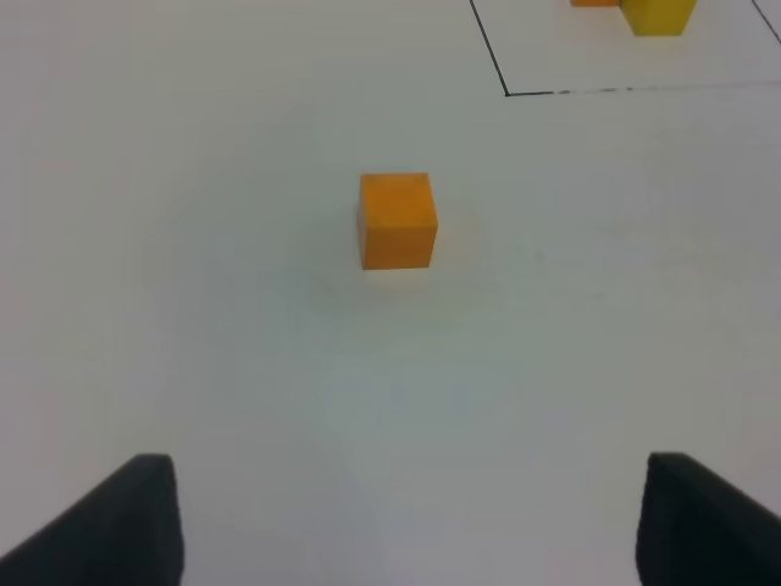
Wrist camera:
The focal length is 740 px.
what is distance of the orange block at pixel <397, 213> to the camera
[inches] 16 in from the camera.
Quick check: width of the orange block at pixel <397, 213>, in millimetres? Roughly 41 mm.
